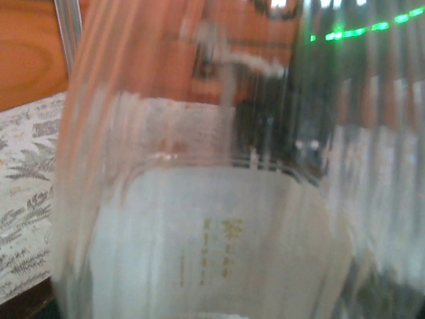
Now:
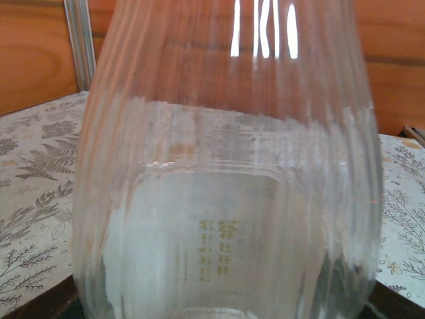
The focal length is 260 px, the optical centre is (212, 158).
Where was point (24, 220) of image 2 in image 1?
[15, 223]
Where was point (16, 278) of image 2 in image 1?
[6, 285]
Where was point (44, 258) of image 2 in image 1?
[37, 263]
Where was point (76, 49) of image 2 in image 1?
[67, 45]
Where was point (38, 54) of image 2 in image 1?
[28, 50]
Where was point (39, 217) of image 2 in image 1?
[31, 219]
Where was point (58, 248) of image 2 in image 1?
[51, 251]
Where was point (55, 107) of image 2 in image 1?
[46, 105]
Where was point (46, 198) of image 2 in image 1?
[38, 199]
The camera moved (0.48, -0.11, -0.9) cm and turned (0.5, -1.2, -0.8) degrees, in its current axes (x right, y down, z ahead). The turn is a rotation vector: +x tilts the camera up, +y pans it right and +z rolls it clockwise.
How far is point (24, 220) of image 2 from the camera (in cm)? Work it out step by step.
In image 1: (15, 223)
Lens distortion: small
With the camera's turn undone = (15, 223) rotated by (-0.5, 1.2, 0.8) degrees = (22, 222)
Shift in x = 22 − 24 = -2 px, too small to triangulate
Depth by eye ≈ 22.9 cm
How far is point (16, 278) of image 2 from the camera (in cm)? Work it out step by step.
In image 1: (6, 285)
Lens distortion: small
With the camera's turn undone = (6, 285) rotated by (-0.5, 1.2, 0.8) degrees = (12, 283)
Shift in y = 283 − 278 = 5 px, too small to triangulate
Depth by eye ≈ 18.0 cm
